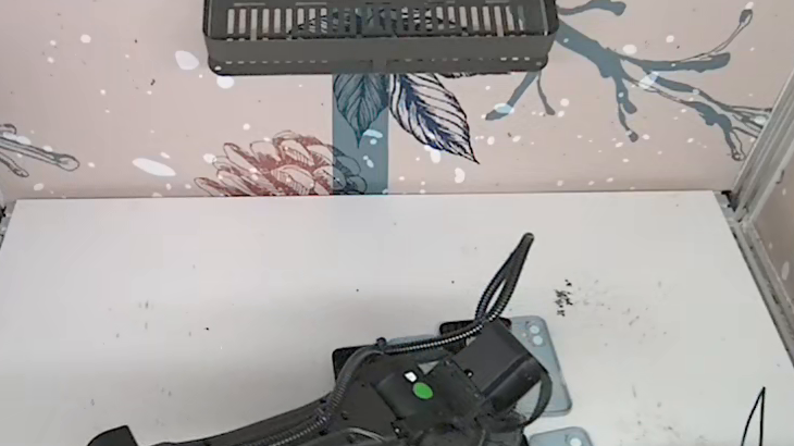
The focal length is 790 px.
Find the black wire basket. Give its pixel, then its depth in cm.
(386, 21), 109.1 cm
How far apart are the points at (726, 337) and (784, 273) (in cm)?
19.7
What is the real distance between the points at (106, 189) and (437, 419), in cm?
88.0
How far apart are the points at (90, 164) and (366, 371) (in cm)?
80.2
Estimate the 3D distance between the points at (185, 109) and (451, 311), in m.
0.489
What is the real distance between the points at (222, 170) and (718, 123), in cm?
76.3
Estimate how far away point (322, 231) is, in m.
1.229
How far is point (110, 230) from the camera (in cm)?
124.1
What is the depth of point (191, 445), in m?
0.506
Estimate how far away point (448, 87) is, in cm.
115.4
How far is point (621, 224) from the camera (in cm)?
122.8
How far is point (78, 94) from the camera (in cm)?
114.2
